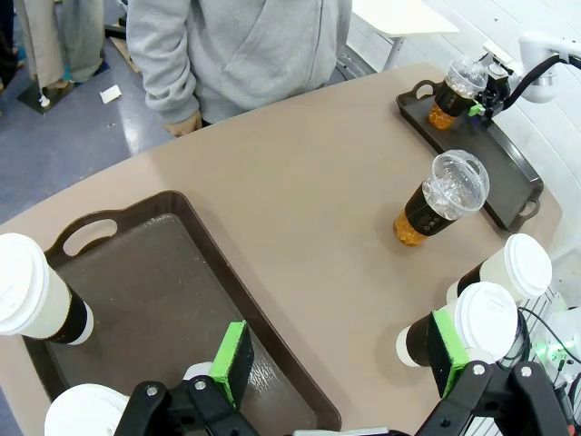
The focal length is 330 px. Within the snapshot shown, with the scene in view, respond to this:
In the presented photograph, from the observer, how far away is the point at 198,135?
1.711 ft

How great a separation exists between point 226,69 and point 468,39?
4.458ft

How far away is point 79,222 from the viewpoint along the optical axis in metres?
0.370

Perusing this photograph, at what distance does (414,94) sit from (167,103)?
536 mm

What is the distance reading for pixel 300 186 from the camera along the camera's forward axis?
517 millimetres

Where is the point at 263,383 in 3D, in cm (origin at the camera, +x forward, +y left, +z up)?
(36.8, 3.2, -19.6)

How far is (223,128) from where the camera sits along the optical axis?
541 mm

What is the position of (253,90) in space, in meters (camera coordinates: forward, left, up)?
(0.581, 0.069, 0.248)

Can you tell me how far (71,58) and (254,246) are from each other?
183.3 cm

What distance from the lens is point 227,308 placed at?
40.2cm

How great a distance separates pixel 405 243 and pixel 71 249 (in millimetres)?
502

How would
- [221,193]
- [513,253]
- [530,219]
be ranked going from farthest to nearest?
[530,219] > [221,193] > [513,253]

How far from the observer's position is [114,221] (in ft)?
1.315

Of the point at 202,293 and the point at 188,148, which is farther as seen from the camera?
the point at 188,148

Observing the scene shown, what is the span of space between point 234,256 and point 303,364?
0.170m

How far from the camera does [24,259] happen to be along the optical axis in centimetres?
20.9

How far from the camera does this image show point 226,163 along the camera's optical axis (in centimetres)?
50.8

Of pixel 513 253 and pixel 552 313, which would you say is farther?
pixel 552 313

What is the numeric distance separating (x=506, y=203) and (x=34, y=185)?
1.825 metres

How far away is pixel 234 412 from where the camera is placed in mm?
83

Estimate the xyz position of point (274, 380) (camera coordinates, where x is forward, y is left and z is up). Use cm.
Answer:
(37.3, 1.9, -19.3)

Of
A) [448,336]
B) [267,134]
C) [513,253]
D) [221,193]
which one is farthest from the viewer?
[267,134]

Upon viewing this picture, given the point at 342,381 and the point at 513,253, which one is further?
the point at 342,381
